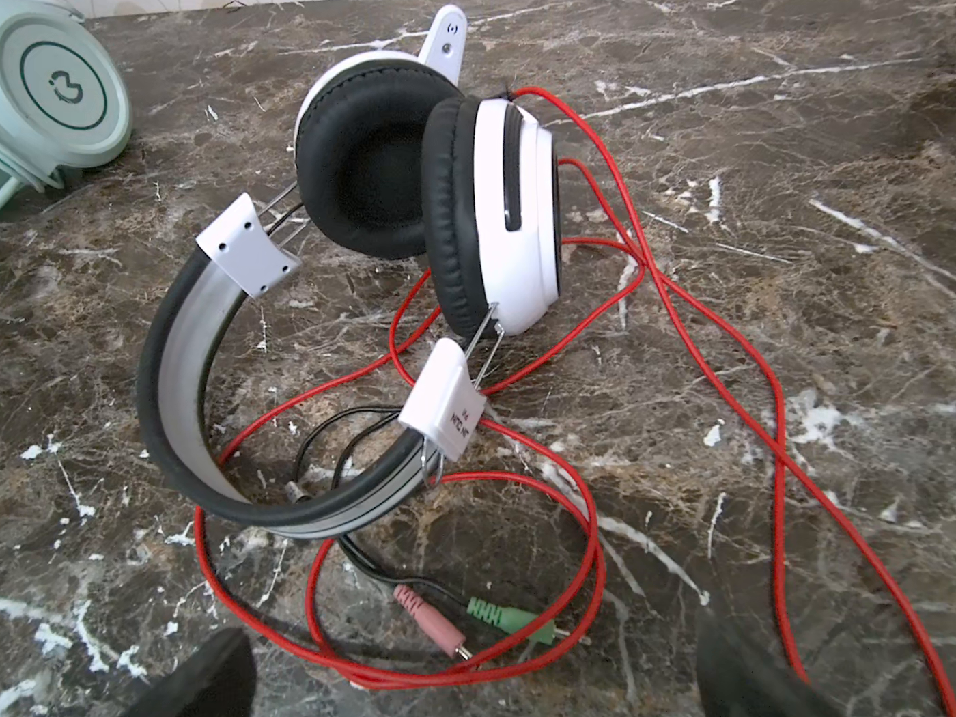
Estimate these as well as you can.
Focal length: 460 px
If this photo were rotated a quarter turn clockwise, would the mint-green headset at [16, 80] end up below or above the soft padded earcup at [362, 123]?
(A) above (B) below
(A) above

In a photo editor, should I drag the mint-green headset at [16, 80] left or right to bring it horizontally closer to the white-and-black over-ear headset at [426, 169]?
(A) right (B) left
(A) right

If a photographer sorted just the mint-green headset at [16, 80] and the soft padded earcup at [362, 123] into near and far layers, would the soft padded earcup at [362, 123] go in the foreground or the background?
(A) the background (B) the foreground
(B) the foreground

